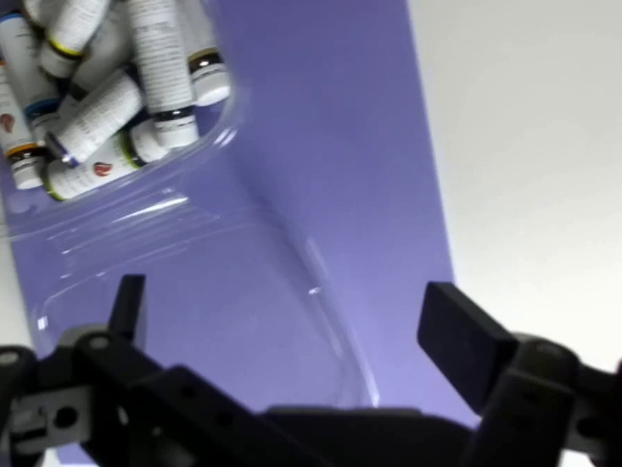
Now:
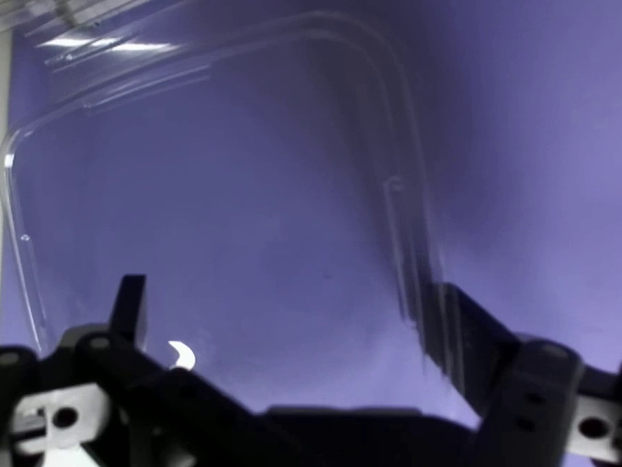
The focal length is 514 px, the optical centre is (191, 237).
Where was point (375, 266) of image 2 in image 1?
[312, 338]
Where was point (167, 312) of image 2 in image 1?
hidden
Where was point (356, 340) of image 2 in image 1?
[310, 385]
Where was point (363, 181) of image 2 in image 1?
[295, 287]
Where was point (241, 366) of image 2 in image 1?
hidden
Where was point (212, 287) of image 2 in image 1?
[209, 367]
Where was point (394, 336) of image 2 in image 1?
[332, 379]
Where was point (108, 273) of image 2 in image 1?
hidden
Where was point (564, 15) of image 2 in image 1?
[390, 181]
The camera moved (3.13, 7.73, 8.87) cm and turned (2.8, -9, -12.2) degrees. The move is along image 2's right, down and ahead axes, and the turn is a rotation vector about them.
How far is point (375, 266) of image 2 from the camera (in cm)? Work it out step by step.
Same point in image 1: (312, 338)
Lens distortion: small
With the camera's turn undone = (312, 338) rotated by (-2.8, 9, 12.2) degrees = (374, 404)
Shift in y = 404 - 266 = 138 px
Pixels from centre = 404 - 237 = 167 px
Depth = (focal length * move down - pixels from centre * move ahead) / shift = (514 * 7.73 - 167 * 8.87) / 138 = (3973.22 - 1481.29) / 138 = 2491.93 / 138 = 18.1 cm
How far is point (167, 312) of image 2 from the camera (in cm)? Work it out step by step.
Same point in image 1: hidden, so can't triangulate
Depth ~ 22.1 cm
